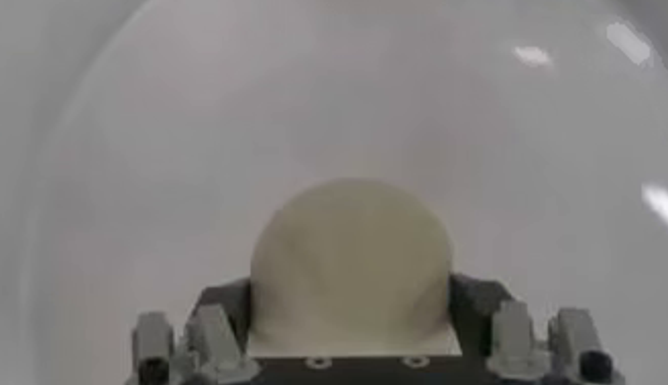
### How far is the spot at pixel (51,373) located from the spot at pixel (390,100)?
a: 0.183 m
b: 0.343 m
a

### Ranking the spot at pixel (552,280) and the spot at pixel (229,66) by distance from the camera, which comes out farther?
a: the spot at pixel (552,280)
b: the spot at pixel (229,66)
a

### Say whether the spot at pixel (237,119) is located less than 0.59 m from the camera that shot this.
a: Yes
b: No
a

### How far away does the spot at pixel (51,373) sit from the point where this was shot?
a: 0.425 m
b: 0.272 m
b

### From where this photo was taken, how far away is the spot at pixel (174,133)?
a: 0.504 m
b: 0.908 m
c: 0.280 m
c

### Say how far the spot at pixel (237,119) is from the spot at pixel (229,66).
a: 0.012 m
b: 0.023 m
b

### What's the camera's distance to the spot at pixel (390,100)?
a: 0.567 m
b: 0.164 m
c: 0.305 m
c

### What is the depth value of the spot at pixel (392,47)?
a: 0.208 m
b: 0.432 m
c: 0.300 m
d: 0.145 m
c

